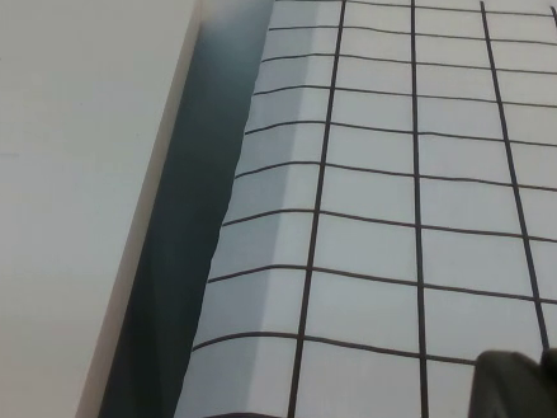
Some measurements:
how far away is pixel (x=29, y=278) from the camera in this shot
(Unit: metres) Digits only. 0.353
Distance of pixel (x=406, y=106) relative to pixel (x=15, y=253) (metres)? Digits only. 0.262
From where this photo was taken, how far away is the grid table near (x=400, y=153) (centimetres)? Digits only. 46.1
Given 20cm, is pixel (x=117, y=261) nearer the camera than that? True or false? False
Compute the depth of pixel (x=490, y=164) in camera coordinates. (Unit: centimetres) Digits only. 45.8
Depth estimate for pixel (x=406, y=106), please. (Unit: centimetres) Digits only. 49.9
